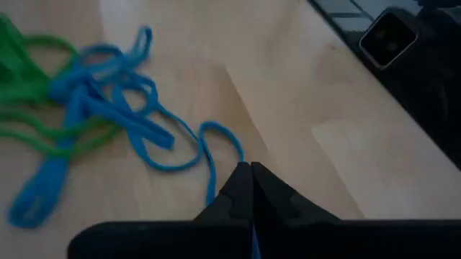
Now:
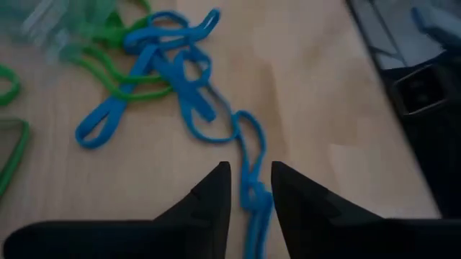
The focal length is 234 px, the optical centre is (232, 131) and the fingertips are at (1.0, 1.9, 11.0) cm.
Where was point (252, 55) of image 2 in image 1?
[201, 61]
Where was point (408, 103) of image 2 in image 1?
[378, 57]
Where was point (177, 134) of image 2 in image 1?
[136, 174]
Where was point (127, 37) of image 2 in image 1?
[51, 87]
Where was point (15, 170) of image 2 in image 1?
out of view
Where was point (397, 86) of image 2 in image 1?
[362, 45]
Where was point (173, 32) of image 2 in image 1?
[105, 64]
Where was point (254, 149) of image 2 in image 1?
[228, 159]
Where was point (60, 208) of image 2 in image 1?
out of view
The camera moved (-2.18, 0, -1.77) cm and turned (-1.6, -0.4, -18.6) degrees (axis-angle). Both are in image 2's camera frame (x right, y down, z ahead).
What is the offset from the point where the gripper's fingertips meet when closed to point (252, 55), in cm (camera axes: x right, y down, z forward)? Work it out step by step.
Match in image 1: (201, 61)
Lens distortion: small
Corrected for the turn = (201, 61) rotated by (1.6, 0.4, 18.6) degrees = (228, 48)
Parallax in x = 228 - 252 = -24 px
Pixels from centre = 228 - 232 = -4 px
Depth = (focal length × move right - pixels from centre × move ahead) / parallax = (234 × (-2.18) - (-4) × (-1.77)) / (-24) = (-510.12 - 7.08) / (-24) = -517.2 / (-24) = 21.6 cm
Right of the camera = (x - centre x) × depth / focal length = (252 - 232) × 21.6 / 234 = 1.8 cm
Down from the camera = (y - centre y) × depth / focal length = (55 - 131) × 21.6 / 234 = -7.0 cm
Offset = (right, down, depth) - fingertips = (1.8, -7.0, 21.6) - (1.0, 1.9, 11.0) = (0.8, -8.9, 10.6) cm
Between the fingers? no
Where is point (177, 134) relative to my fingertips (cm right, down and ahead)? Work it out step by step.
Match in image 1: (136, 174)
Lens distortion: small
Corrected for the turn = (136, 174) rotated by (1.6, 0.4, 18.6) degrees = (131, 135)
Parallax in x = 131 - 177 = -46 px
Pixels from centre = 131 - 232 = -101 px
Depth = (focal length × move right - pixels from centre × move ahead) / parallax = (234 × (-2.18) - (-101) × (-1.77)) / (-46) = (-510.12 - 178.77) / (-46) = -688.89 / (-46) = 15.0 cm
Right of the camera = (x - centre x) × depth / focal length = (177 - 232) × 15.0 / 234 = -3.5 cm
Down from the camera = (y - centre y) × depth / focal length = (134 - 131) × 15.0 / 234 = 0.2 cm
Offset = (right, down, depth) - fingertips = (-3.5, 0.2, 15.0) - (1.0, 1.9, 11.0) = (-4.5, -1.7, 4.0) cm
Between the fingers? no
